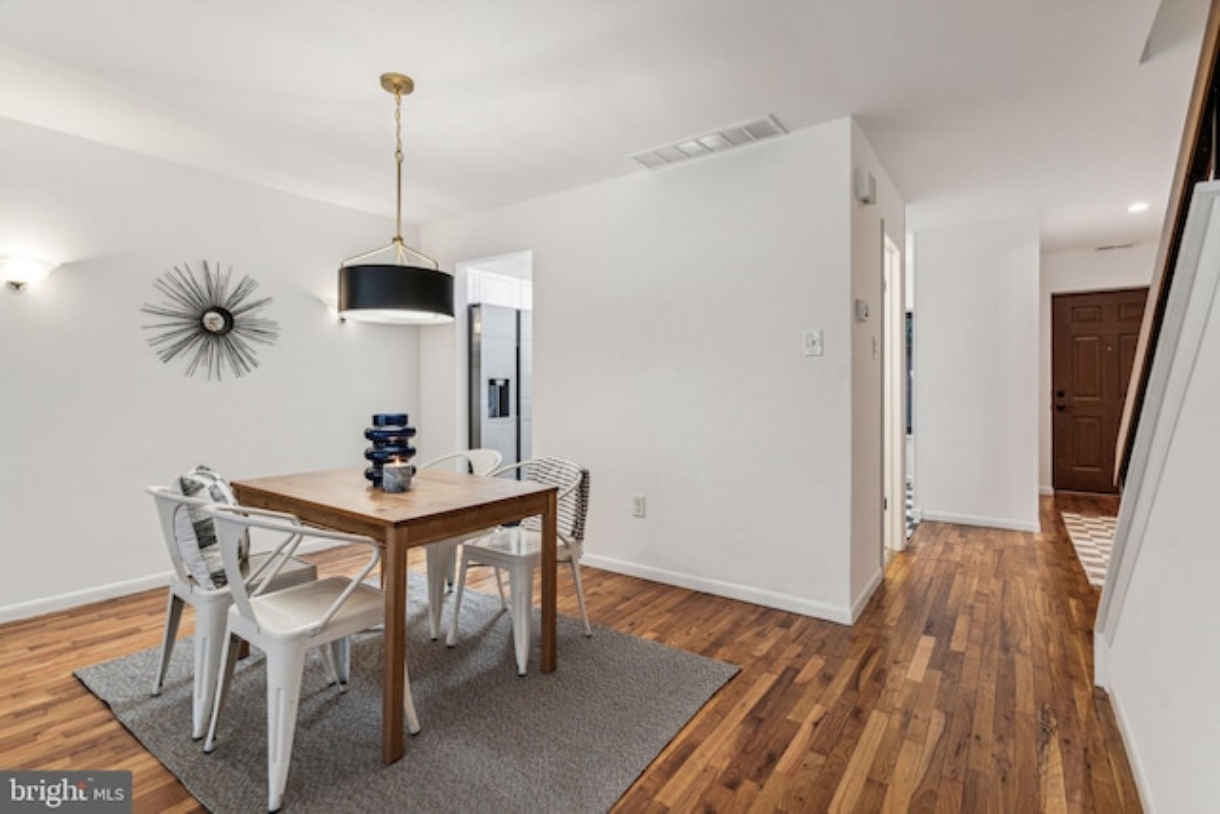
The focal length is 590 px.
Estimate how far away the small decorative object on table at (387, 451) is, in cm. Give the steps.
Edges: (382, 412), (382, 488)
Physical span ≈ 32.5 cm
Span in the image = 488 − 412 = 76 px
Distance from the camera = focal length × physical span / span in the image = 590 × 32.5 / 76 = 252.3 cm
